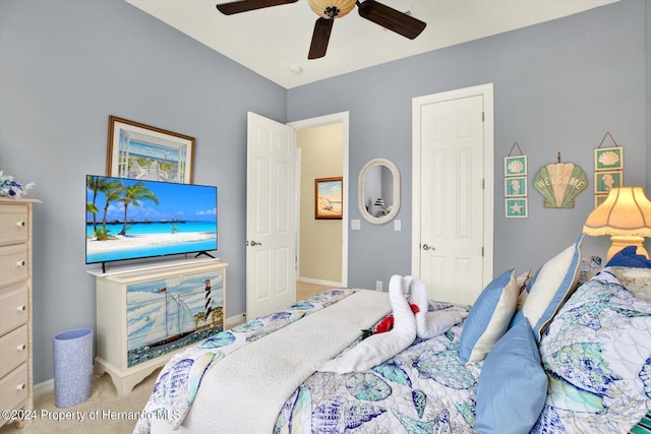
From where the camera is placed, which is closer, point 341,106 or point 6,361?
point 6,361

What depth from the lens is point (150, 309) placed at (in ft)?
7.43

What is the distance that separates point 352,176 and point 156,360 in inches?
102

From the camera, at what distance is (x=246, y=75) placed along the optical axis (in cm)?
364

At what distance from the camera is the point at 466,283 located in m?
3.08

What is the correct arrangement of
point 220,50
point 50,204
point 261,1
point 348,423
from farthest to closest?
point 220,50
point 50,204
point 261,1
point 348,423

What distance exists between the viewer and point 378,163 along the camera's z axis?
11.6 ft

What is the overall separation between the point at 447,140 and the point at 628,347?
109 inches

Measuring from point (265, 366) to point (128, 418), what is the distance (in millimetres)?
1327

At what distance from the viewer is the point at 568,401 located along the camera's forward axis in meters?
0.75

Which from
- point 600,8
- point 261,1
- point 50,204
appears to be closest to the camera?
point 261,1

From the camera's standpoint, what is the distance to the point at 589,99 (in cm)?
261

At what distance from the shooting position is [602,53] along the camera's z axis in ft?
8.43

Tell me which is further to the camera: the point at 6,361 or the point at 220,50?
the point at 220,50

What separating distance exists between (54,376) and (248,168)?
7.35ft

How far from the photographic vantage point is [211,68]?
10.7 ft

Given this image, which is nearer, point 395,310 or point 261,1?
point 395,310

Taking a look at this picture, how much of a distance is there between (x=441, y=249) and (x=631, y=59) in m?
2.09

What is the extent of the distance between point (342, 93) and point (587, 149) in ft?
8.08

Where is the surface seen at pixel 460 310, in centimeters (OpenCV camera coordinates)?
(80, 55, 188)

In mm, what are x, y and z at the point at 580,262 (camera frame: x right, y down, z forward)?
(900, 162, 1127)

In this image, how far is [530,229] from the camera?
2.82 meters

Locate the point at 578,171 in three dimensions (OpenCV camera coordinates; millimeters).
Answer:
(2080, -377, 2627)
